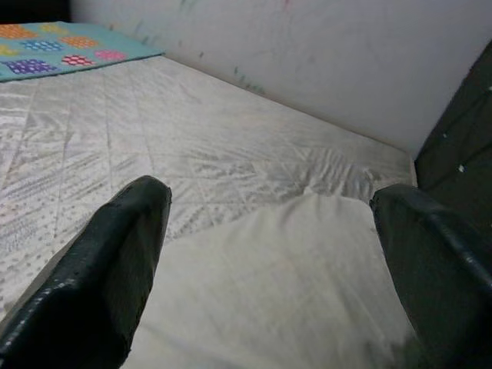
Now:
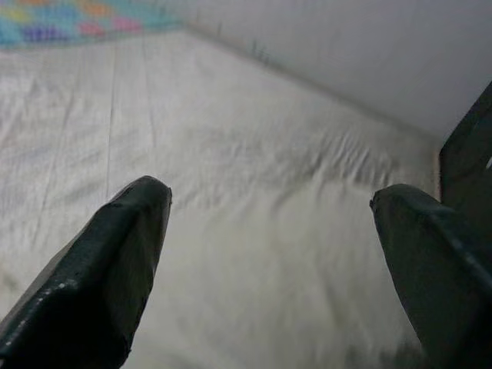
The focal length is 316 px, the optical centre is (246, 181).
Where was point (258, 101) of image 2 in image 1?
[245, 124]
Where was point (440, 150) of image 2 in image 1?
[415, 161]
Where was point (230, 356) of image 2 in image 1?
[264, 355]
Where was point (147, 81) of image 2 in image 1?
[138, 110]
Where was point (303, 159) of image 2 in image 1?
[293, 176]
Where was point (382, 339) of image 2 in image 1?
[391, 332]
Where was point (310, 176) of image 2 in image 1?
[302, 191]
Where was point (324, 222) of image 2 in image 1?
[327, 232]
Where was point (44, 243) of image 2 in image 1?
hidden
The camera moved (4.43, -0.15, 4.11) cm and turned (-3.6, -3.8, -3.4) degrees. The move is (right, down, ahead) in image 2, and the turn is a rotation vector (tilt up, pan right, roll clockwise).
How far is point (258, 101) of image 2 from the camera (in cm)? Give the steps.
Same point in image 1: (245, 124)
Lens distortion: small
With the camera's turn undone = (245, 124) rotated by (3.6, 3.8, 3.4) degrees = (270, 104)
Disparity in x = 270 - 258 = 12 px
Pixels from centre = 270 - 246 = 24 px
Depth = (focal length * move right - pixels from centre * move ahead) / disparity = (316 * 4.43 - 24 * 4.11) / 12 = (1399.88 - 98.64) / 12 = 1301.24 / 12 = 108.4 cm
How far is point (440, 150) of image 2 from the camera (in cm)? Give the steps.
Same point in image 1: (415, 161)
Lens distortion: small
With the camera's turn undone = (415, 161) rotated by (3.6, 3.8, 3.4) degrees = (445, 151)
Disparity in x = 445 - 440 = 5 px, too small to triangulate
Estimated depth: about 109.5 cm
